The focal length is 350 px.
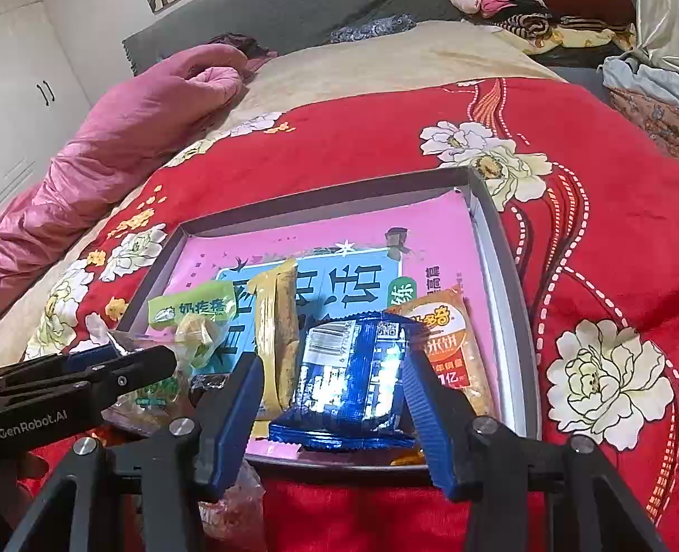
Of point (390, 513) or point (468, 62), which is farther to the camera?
point (468, 62)

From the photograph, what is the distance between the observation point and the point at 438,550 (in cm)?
11.4

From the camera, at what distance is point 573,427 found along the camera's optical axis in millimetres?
140

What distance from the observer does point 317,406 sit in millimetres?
148

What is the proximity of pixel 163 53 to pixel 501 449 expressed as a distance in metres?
2.478

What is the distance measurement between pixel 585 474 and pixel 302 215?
0.981 ft

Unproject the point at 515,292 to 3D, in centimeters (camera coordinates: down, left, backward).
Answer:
(0.9, -9.8, -17.3)

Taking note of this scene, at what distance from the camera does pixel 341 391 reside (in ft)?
0.491

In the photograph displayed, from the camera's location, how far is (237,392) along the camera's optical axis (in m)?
0.088

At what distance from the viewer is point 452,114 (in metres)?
0.417

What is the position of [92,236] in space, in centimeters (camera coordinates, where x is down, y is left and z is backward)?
(-8.0, 51.3, -57.7)

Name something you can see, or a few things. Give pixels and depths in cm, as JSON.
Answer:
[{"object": "blue packet", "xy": [351, 377], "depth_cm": 15.2}, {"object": "orange packet", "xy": [446, 344], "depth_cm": 16.6}, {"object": "tray", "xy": [323, 469], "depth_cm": 13.7}]

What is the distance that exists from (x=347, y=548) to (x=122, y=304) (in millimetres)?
299

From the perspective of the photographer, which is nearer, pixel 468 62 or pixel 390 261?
pixel 390 261

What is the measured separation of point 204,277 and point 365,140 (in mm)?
263

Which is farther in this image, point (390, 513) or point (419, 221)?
point (419, 221)

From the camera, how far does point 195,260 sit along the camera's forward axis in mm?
330

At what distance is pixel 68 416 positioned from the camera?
95mm
